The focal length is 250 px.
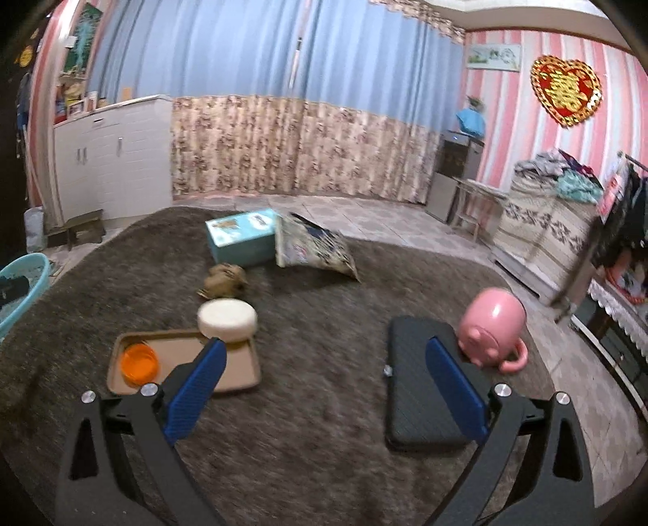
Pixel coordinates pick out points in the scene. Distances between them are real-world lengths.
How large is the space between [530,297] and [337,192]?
208.0 centimetres

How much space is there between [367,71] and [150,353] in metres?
2.656

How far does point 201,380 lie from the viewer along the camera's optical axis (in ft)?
0.257

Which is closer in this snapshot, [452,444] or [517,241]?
[452,444]

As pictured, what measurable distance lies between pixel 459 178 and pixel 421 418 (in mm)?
2677

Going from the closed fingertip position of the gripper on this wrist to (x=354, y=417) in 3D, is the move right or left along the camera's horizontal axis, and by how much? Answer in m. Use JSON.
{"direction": "right", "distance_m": 0.024}

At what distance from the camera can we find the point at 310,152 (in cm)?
220.9

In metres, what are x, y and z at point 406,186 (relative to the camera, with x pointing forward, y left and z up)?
(2.662, -0.939, 0.917)

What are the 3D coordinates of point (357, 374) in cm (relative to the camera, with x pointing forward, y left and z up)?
(21.7, -3.1, -10.1)

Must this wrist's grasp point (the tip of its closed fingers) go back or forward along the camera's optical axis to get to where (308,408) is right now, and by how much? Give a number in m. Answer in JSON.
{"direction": "forward", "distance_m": 0.051}

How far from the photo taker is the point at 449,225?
2420 millimetres

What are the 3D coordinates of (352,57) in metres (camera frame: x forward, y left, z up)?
(1.742, -0.270, 1.982)

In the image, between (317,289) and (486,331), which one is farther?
(317,289)

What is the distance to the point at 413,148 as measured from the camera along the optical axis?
2406mm

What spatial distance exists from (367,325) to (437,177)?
2.760m

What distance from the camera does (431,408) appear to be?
0.172 m

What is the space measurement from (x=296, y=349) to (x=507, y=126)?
2872 mm

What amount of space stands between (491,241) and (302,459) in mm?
2557

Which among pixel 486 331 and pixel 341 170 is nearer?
pixel 486 331

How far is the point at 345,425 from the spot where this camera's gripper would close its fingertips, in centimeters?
9.9

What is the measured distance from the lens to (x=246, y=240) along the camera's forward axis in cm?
31.0

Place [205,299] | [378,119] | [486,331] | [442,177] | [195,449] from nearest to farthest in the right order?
[195,449], [486,331], [205,299], [378,119], [442,177]

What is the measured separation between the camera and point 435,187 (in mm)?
2542

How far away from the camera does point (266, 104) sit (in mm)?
1816

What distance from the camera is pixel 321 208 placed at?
2176mm

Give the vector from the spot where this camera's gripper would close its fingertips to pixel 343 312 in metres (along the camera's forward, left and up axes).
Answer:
(0.159, -0.021, -0.017)

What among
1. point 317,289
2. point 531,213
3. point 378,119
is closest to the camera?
point 317,289
